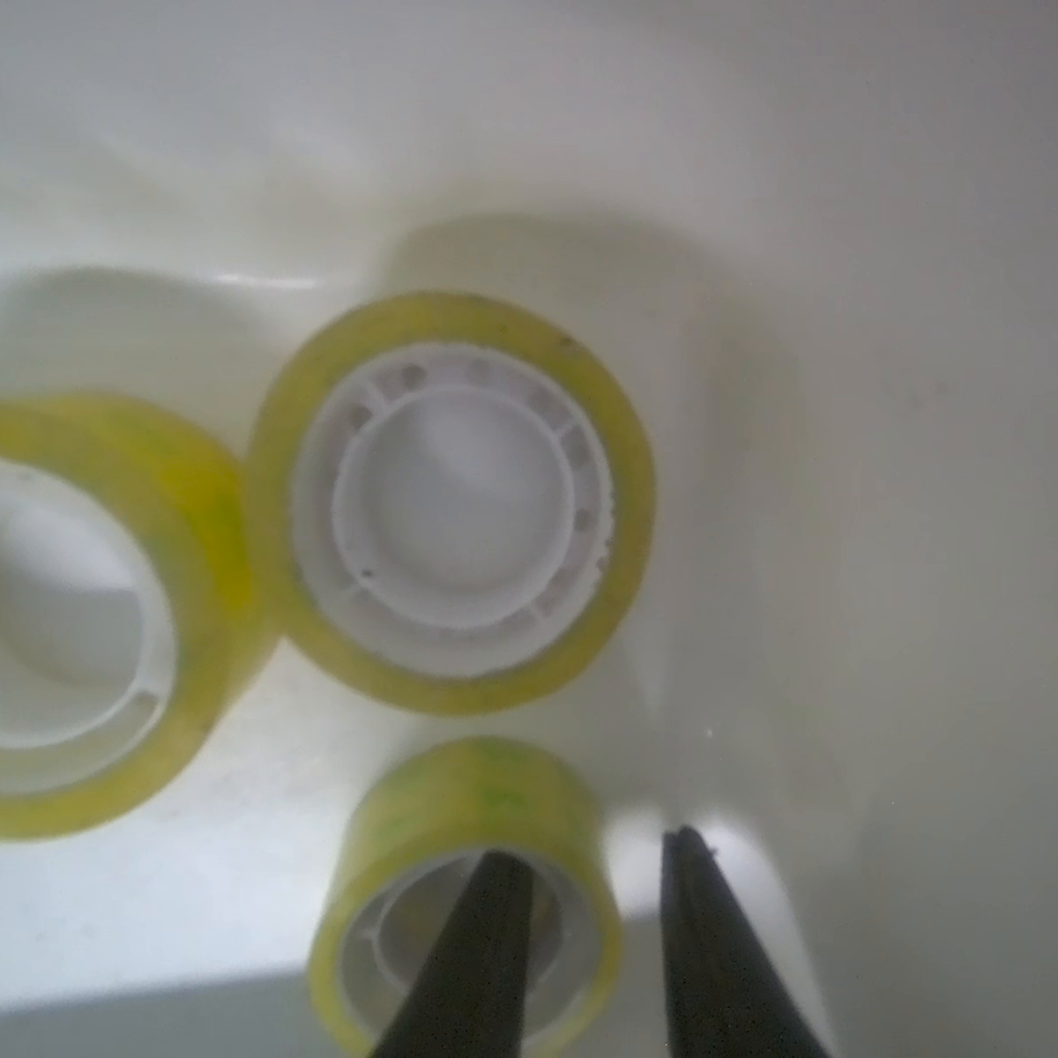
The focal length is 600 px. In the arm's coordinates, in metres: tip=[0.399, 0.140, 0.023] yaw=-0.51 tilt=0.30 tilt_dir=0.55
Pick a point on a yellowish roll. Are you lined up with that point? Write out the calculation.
Yellowish roll: pixel (467, 823)
Where the gripper would land: (597, 859)
Error right in the image ~ -0.019 m
Error up in the image ~ 0.016 m
Image right, in the arm's axes = (cos(yaw), sin(yaw)) = (cos(-0.51), sin(-0.51)) = (0.873, -0.488)
Image up, in the arm's axes = (-sin(yaw), cos(yaw)) = (0.488, 0.873)
Move = error right * image right + error up * image up = -0.019 * (0.873, -0.488) + 0.016 * (0.488, 0.873) = (-0.009, 0.023) m
Goal = tip + move = (0.399, 0.140) + (-0.009, 0.023) = (0.390, 0.163) m
Length of the move = sqrt((-0.009)**2 + 0.023**2) = 0.025 m
Lined up (within 0.02 m)? 0.025 >= 0.02, so no
